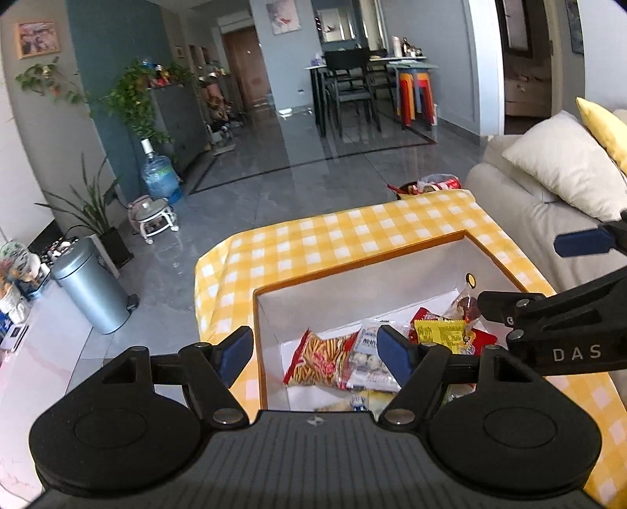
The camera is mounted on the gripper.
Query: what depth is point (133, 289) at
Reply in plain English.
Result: Approximately 51.4 inches.
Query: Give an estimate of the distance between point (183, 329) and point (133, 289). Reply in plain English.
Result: Somewhere around 20.7 inches.
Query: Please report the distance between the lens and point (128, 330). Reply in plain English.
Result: About 42.4 inches from the camera.
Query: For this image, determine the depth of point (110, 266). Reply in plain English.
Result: It's about 54.7 inches away.
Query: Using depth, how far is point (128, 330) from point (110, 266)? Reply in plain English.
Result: My estimate is 21.7 inches.
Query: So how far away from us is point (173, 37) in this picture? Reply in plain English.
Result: It's 112.5 inches away.
